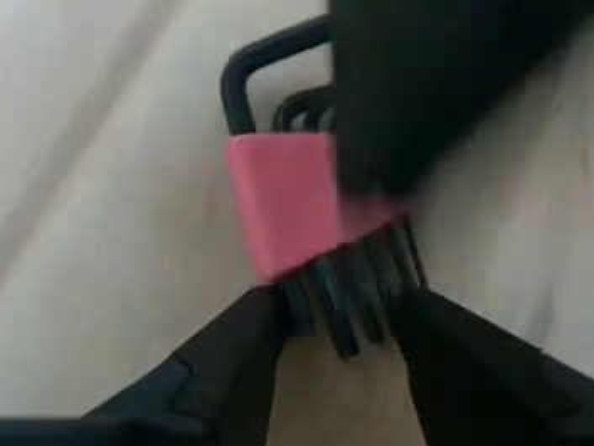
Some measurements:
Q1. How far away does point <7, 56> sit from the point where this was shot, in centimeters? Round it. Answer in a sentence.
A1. Measured from the camera, point <7, 56> is 11 centimeters away.

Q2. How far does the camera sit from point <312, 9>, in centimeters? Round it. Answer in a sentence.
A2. Seen from the camera, point <312, 9> lies at a depth of 12 centimeters.

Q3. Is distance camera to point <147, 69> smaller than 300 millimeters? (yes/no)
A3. yes

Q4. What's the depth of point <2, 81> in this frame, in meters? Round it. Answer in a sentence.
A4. Point <2, 81> lies at roughly 0.11 meters from the camera.

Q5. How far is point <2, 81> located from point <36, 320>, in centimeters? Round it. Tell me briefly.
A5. Straight-line distance, point <2, 81> to point <36, 320>: 5 centimeters.

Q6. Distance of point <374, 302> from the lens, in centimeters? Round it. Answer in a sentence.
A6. The estimated depth of point <374, 302> from the camera is 10 centimeters.

